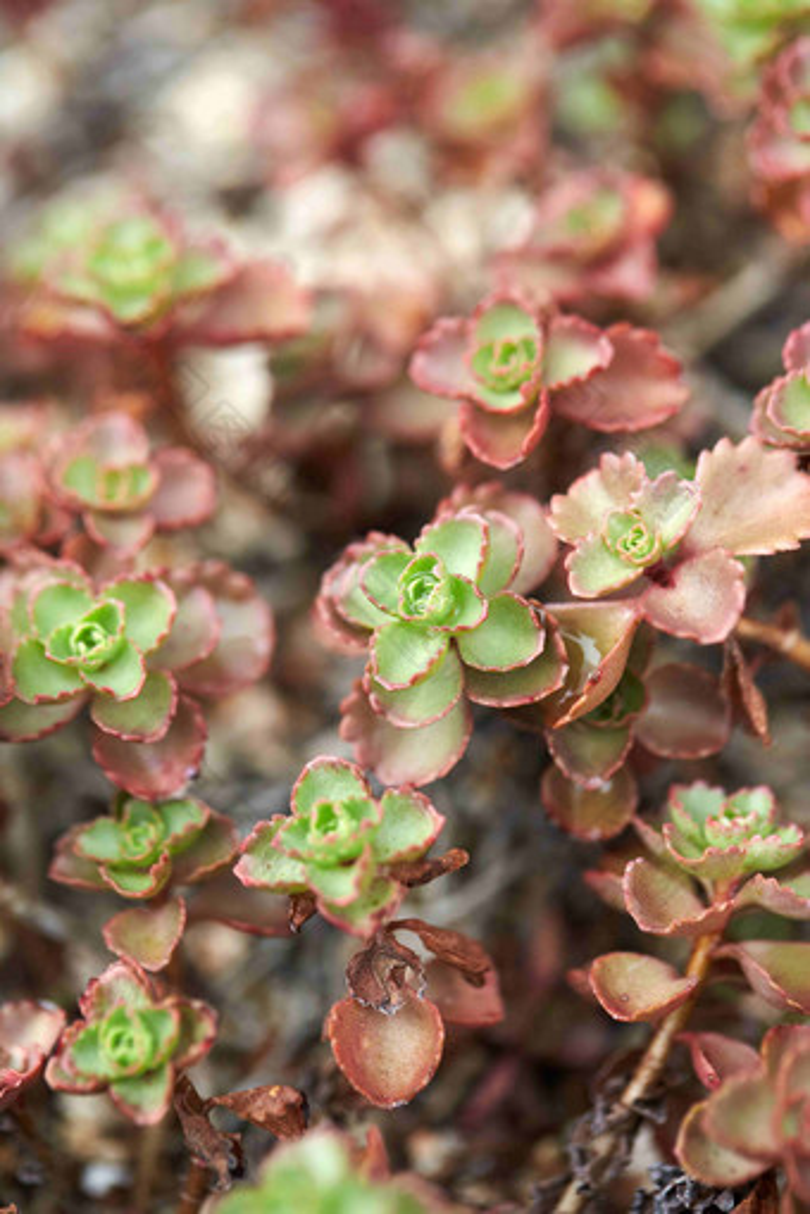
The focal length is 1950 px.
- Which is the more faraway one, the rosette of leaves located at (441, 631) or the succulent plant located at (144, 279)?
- From the camera's viewpoint, the farther of the rosette of leaves located at (441, 631) and the succulent plant located at (144, 279) is the succulent plant.
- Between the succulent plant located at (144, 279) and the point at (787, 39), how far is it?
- The segment joining the point at (787, 39) and the succulent plant located at (144, 279) has a length of 99 mm.
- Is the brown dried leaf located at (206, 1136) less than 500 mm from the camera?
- Yep
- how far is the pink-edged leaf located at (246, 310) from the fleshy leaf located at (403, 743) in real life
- The distance separating the fleshy leaf located at (403, 743) and the pink-edged leaf located at (246, 310) is roughly 87 mm.
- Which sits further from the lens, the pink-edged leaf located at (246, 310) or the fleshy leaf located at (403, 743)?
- Between the fleshy leaf located at (403, 743) and the pink-edged leaf located at (246, 310), the more distant from the lens is the pink-edged leaf.
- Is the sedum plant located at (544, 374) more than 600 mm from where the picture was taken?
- Nope
